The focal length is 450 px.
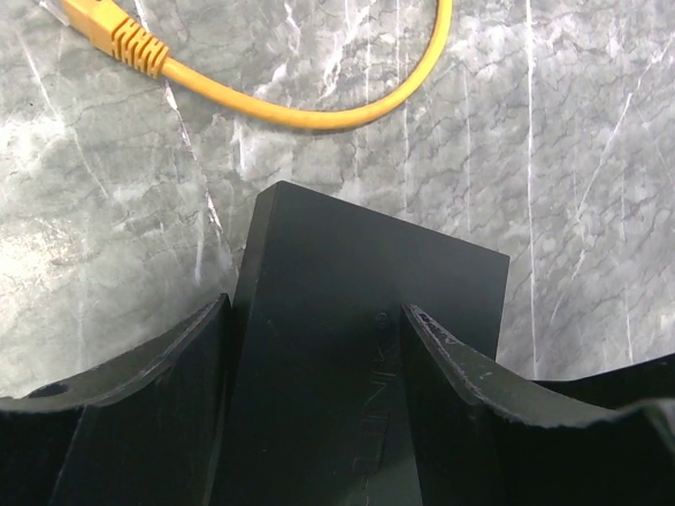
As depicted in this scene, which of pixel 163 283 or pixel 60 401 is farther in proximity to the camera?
pixel 163 283

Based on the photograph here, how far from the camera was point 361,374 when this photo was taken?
0.146 metres

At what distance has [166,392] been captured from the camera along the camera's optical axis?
0.088 meters

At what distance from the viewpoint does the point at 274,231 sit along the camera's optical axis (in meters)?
0.135

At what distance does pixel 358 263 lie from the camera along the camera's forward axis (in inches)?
5.80

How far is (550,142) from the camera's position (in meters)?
0.232

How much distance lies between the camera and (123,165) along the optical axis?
14.3 cm

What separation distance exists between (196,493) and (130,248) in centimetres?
7.6

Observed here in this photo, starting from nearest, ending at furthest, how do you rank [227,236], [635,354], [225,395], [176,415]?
1. [176,415]
2. [225,395]
3. [227,236]
4. [635,354]

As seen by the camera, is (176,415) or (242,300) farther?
(242,300)

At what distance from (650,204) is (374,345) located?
0.718 feet

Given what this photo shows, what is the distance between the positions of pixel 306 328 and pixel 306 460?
0.041m

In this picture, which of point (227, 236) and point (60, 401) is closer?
point (60, 401)

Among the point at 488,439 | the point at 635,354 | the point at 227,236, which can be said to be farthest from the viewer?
the point at 635,354

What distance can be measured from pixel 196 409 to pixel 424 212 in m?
0.125

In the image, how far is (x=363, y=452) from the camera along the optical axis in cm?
14.6

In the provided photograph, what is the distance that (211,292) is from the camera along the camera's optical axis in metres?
0.153

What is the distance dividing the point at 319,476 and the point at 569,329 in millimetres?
157

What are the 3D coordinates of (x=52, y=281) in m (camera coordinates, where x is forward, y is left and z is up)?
(0.133, 0.085, -0.008)

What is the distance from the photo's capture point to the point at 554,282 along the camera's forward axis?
226 millimetres

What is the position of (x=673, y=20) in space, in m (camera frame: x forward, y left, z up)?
(0.290, -0.216, 0.150)

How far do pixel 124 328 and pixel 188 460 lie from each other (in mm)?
56

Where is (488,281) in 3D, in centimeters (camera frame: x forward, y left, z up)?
(17.2, -5.8, -1.1)
